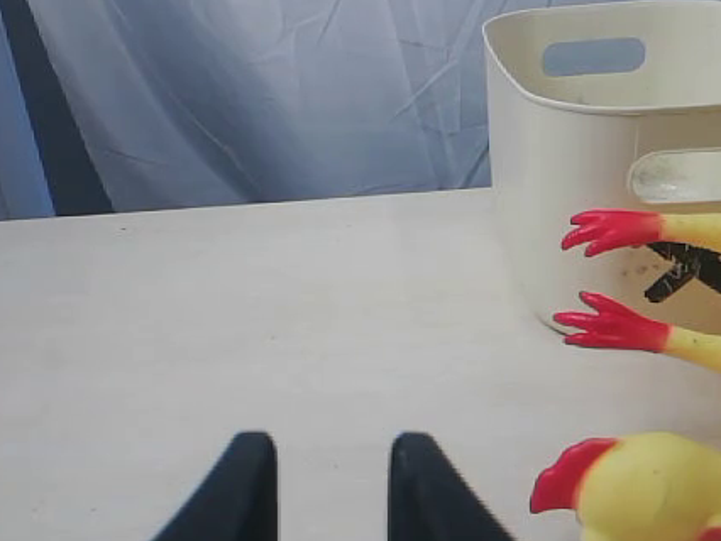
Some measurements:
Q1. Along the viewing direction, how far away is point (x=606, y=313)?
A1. 372 mm

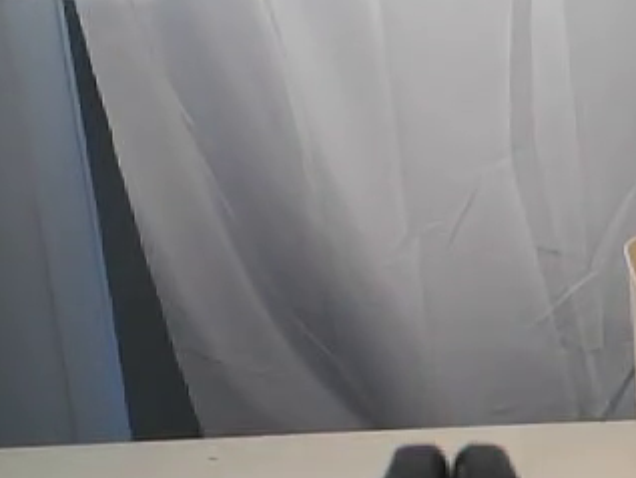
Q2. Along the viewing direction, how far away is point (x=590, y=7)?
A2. 761 mm

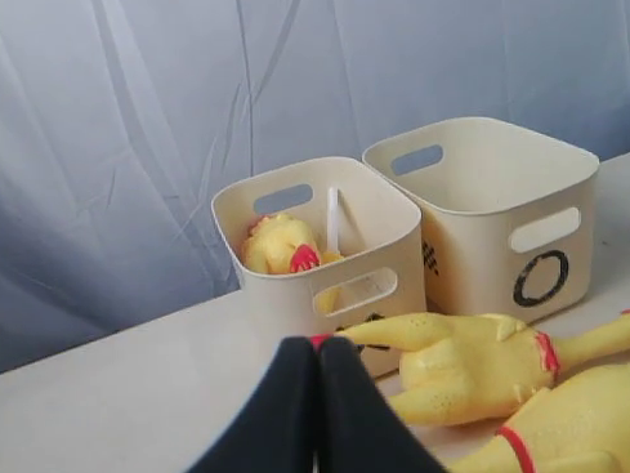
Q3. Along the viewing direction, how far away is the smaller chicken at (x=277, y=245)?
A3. 658 mm

